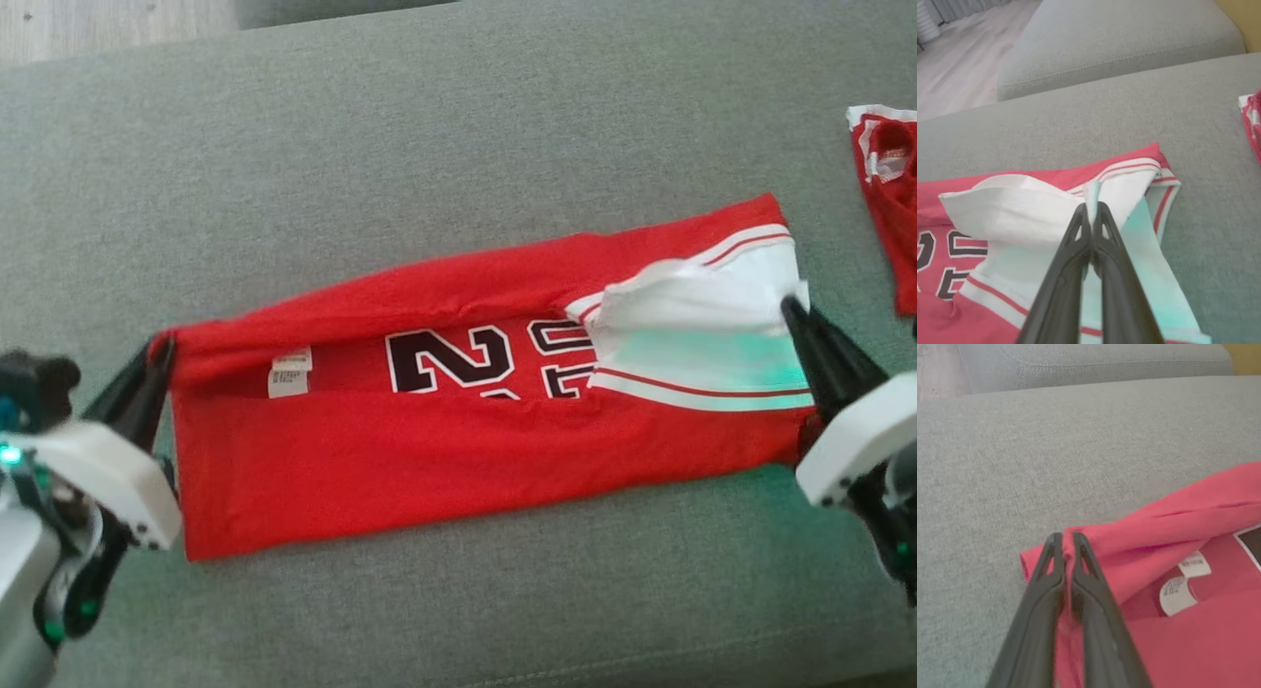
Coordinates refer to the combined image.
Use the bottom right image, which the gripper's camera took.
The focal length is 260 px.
From the viewpoint of this photo, the garment at <1258, 620> is 15.2 cm away.
Between the surface at <1015, 404> and the surface at <975, 617>, the one more in the foreground is the surface at <975, 617>.
From the viewpoint of this photo, the surface at <1216, 364> is 58.8 cm away.
The z-distance from the camera to the surface at <952, 550> is 14.8 cm.
Between the surface at <1219, 420> and the surface at <1004, 503>, the one that comes first in depth is the surface at <1004, 503>.
The photo places the surface at <963, 562> at a depth of 14.4 cm.
The distance separating the garment at <1258, 620> and the surface at <1015, 404> is roughly 27.1 cm.
